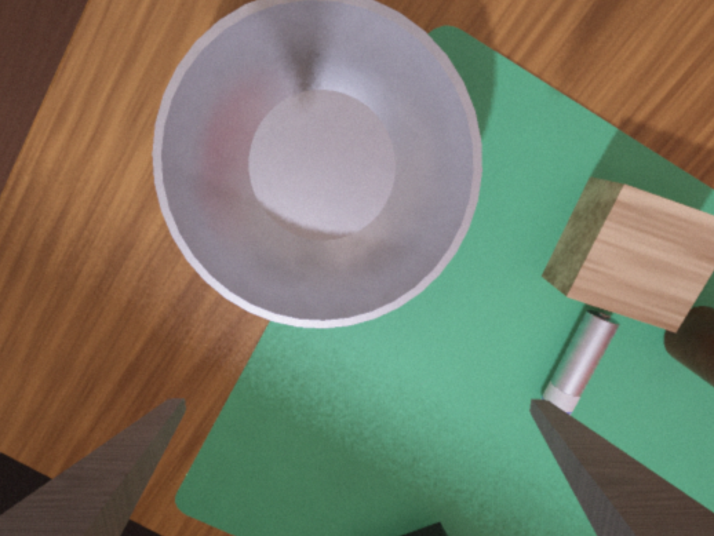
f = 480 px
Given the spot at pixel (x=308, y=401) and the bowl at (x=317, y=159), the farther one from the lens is the spot at pixel (x=308, y=401).
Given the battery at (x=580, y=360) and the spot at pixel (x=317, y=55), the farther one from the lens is the battery at (x=580, y=360).
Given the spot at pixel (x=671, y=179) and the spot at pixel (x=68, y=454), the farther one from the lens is the spot at pixel (x=68, y=454).
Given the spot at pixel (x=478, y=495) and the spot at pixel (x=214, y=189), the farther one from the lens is the spot at pixel (x=478, y=495).
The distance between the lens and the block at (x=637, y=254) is 0.189 m.
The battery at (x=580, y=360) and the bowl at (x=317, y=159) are 0.145 m apart.
